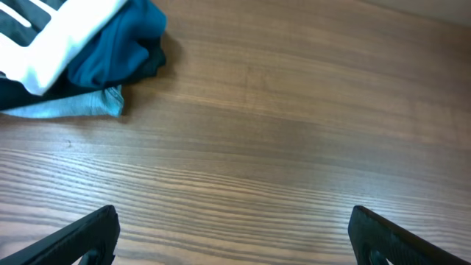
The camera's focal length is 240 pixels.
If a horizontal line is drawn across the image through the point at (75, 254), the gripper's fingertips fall above it.
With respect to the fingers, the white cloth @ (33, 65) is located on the left.
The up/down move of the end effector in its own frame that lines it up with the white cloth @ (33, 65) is 0.9 inches up.
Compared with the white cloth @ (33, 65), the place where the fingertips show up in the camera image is lower.
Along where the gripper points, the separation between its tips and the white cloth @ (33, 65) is 8.1 inches.
